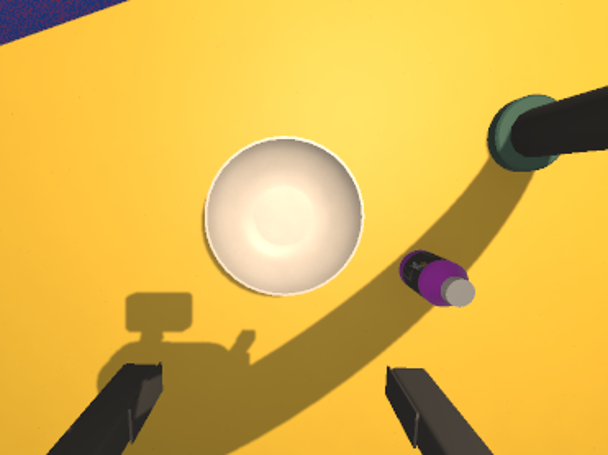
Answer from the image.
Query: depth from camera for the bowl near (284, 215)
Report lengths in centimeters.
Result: 46.7 cm
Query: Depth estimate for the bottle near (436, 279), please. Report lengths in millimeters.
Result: 402 mm
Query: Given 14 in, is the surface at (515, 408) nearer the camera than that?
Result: Nope
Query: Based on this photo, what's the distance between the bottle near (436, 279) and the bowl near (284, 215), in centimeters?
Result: 19.5 cm
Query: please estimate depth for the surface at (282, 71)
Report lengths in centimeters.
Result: 45.3 cm
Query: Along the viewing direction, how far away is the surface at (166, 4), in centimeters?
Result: 43.4 cm
